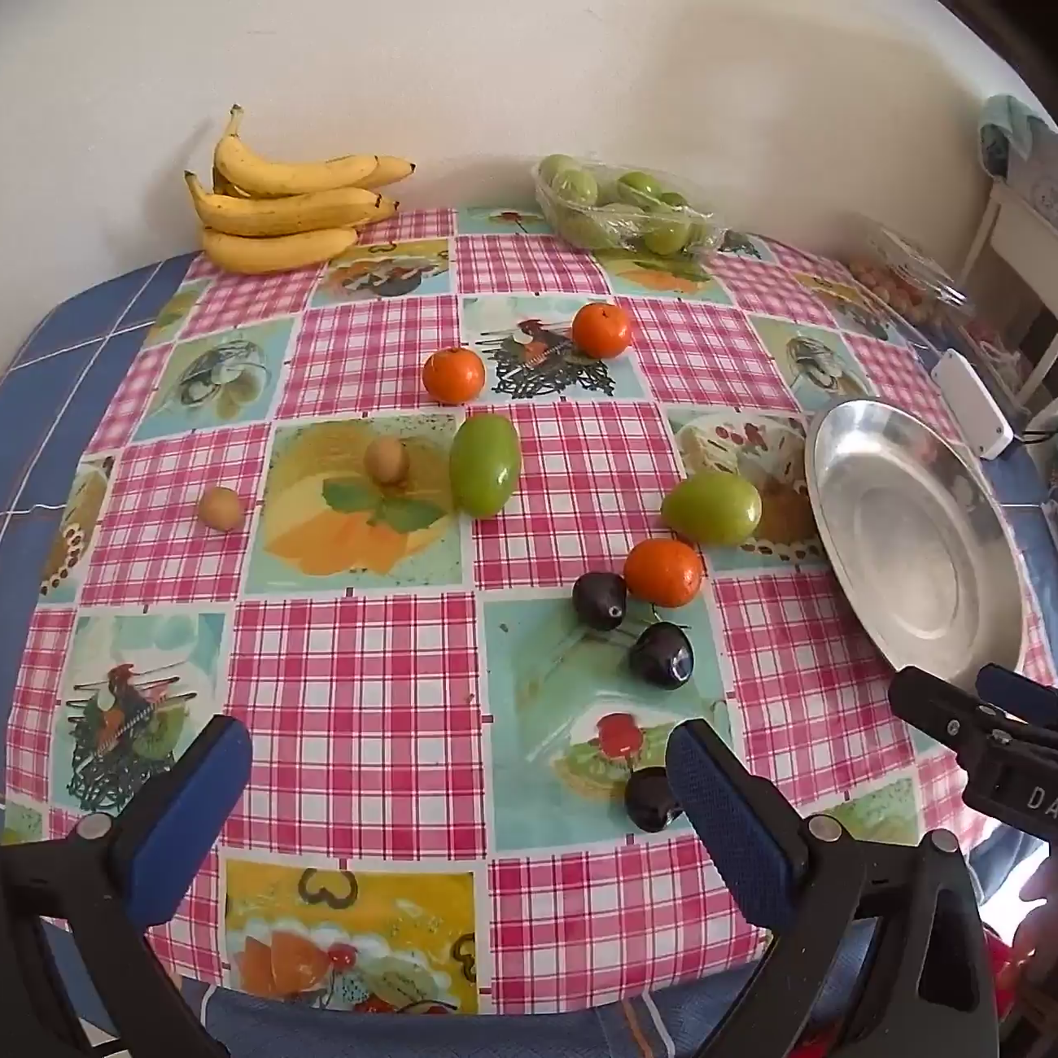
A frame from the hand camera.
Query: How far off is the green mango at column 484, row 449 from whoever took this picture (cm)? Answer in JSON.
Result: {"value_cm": 24.2}
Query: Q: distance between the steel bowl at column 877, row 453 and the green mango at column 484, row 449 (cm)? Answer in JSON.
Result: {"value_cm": 30.6}
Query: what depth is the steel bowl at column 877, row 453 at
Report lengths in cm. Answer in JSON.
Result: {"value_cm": 26.8}
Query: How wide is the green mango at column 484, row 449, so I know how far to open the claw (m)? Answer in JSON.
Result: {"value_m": 0.037}
